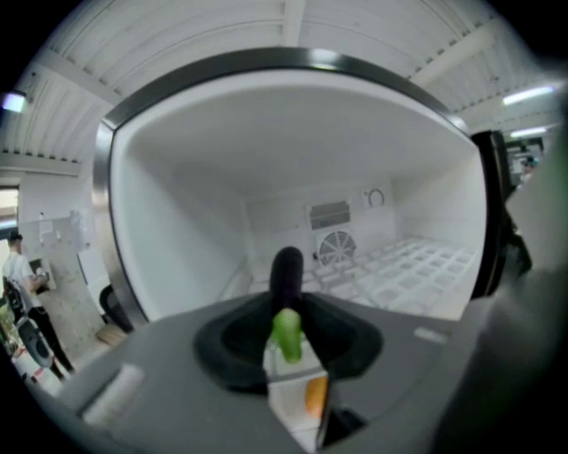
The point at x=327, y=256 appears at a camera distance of 10.1 in.
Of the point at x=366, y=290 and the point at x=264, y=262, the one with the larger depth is the point at x=264, y=262.
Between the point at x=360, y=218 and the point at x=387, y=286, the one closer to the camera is the point at x=387, y=286.
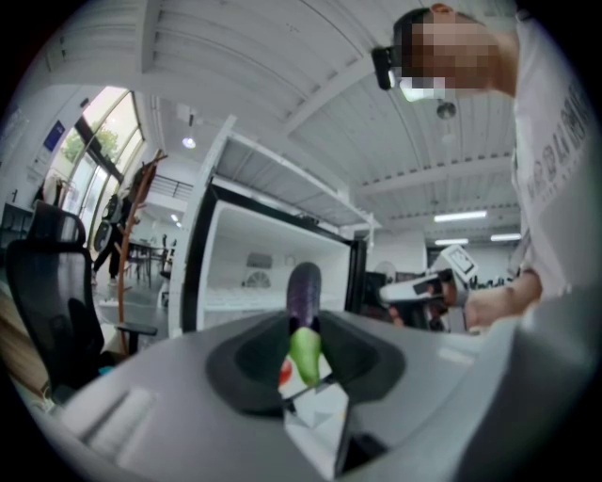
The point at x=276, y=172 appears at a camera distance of 42.9 in.
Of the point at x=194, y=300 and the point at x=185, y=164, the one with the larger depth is the point at x=185, y=164.
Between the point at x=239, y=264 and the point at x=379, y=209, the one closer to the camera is the point at x=239, y=264.
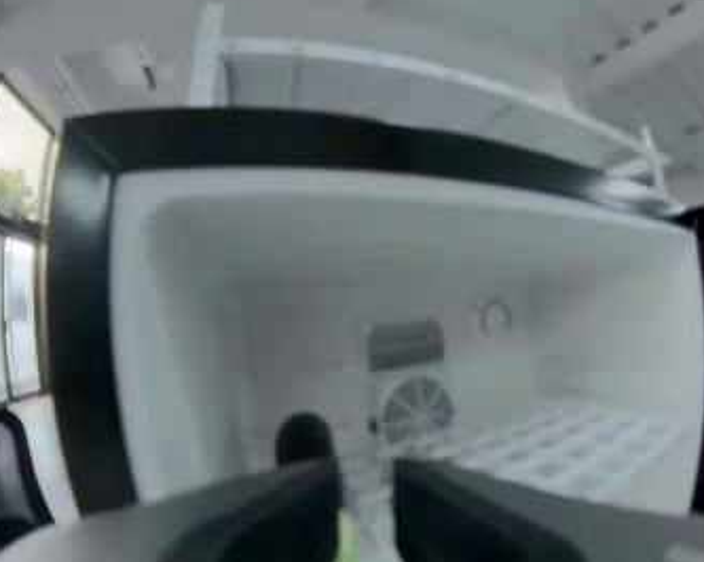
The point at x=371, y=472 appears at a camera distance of 8.6 in.
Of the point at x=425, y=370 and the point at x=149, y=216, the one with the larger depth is the point at x=425, y=370.
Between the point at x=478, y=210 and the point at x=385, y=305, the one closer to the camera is the point at x=478, y=210.
